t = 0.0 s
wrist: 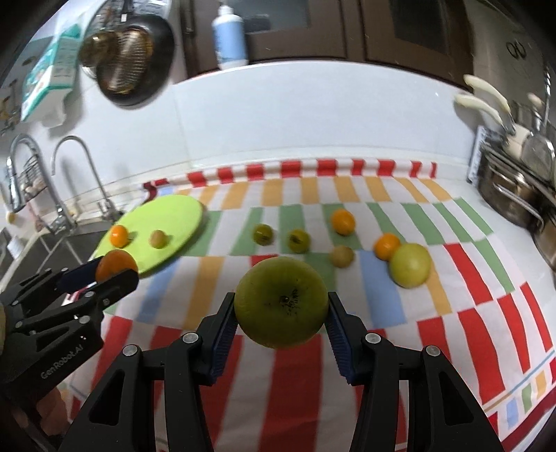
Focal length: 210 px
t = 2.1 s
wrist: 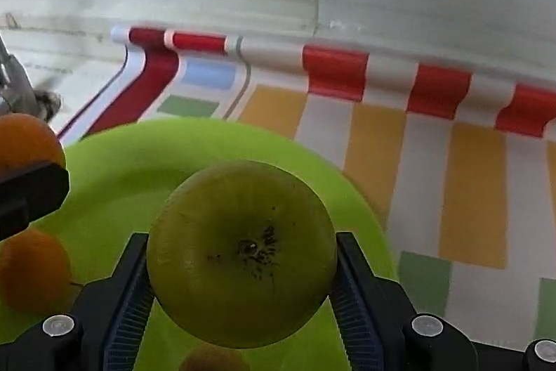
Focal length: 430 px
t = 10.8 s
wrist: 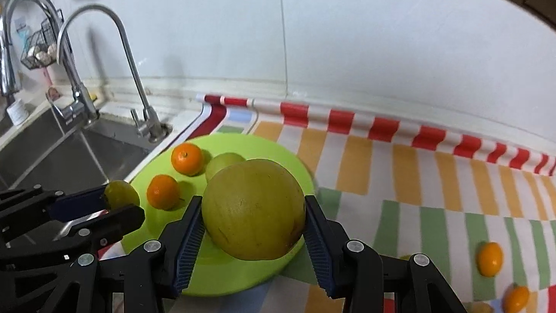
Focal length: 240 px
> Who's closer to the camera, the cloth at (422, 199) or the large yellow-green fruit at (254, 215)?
the large yellow-green fruit
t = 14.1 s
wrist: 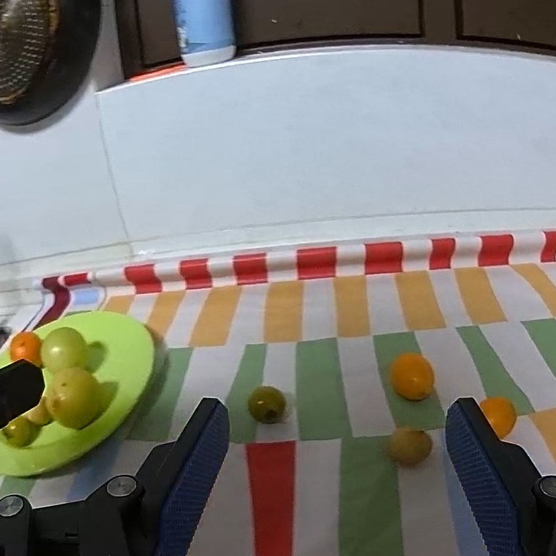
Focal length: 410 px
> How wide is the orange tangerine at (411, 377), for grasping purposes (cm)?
3.4cm
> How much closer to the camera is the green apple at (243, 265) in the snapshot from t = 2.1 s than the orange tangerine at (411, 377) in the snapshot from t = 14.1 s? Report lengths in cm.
20.4cm
